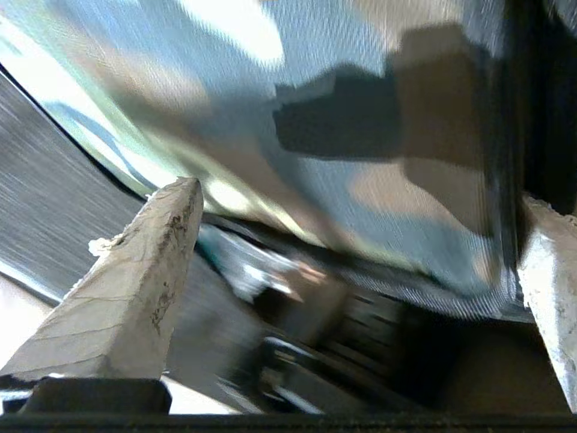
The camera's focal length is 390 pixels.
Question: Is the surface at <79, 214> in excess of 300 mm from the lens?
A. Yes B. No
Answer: A

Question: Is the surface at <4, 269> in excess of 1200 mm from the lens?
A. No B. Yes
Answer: A

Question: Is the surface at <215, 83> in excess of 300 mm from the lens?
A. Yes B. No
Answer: B

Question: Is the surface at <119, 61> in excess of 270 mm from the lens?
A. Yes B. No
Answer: B

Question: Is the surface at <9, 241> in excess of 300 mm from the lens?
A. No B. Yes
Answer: B

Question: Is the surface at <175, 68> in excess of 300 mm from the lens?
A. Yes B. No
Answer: B

